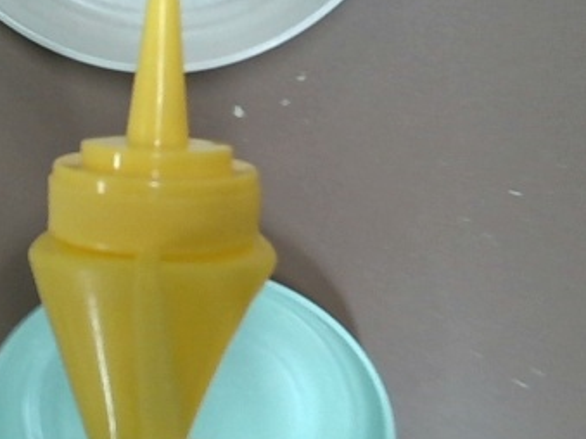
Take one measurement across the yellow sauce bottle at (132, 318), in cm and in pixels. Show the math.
Real span ≈ 3.9 cm
Opposite edges: (53, 336), (257, 290)
Span in the image = √((257 − 53)² + (336 − 290)²) = 209 px
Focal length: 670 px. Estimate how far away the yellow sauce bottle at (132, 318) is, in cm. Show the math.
Depth = focal length × real span / span in the image = 670 × 3.9 / 209 = 12.5 cm
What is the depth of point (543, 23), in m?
0.268
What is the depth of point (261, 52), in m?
0.253
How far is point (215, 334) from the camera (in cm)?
12.5
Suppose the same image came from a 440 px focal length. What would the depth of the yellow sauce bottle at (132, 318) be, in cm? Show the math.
Depth = focal length × real span / span in the image = 440 × 3.9 / 209 = 8.2 cm
